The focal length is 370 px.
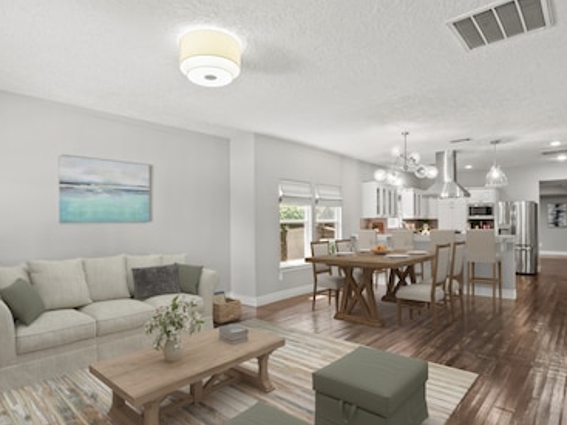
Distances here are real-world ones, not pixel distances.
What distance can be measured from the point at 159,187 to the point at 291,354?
295cm

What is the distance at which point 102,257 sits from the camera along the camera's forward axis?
4414mm

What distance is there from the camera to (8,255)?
3802 millimetres

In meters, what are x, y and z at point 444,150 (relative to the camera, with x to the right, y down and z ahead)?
(3.07, -1.18, 7.24)

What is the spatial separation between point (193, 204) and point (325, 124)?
2281 mm

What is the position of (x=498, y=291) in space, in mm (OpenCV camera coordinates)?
(3548, 1314, 6248)

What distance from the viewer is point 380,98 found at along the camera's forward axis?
420 centimetres

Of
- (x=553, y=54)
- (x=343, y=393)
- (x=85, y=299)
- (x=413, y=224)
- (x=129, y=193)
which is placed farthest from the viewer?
(x=413, y=224)

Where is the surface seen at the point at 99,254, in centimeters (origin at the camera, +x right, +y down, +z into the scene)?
(-230, 52, 454)

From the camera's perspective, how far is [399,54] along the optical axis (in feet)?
10.2

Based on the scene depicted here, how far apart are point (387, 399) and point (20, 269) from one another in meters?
3.52

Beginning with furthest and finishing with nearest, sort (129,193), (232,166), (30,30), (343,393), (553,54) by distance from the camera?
(232,166) → (129,193) → (553,54) → (30,30) → (343,393)

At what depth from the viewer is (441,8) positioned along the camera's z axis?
243cm

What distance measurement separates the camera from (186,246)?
216 inches

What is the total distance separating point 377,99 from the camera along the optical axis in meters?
4.25

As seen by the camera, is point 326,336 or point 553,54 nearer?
point 553,54

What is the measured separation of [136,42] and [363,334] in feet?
12.1

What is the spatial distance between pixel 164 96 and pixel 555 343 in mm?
4931

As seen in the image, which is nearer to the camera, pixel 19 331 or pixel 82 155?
pixel 19 331

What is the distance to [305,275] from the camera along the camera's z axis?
22.2 feet

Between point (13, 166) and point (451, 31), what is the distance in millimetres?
4304

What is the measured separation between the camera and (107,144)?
4611mm

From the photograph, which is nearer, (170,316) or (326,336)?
(170,316)
